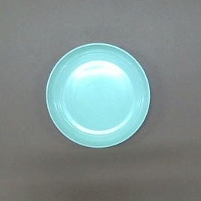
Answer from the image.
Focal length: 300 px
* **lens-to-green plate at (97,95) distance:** 57.8 cm
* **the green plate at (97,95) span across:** 19.7 cm
